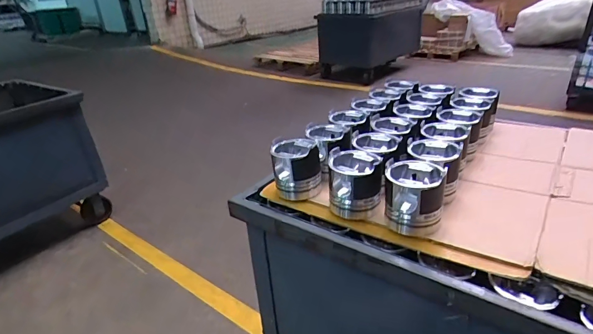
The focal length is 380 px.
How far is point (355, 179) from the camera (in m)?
0.67
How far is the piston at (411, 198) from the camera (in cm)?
67.1
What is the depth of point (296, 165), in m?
0.75
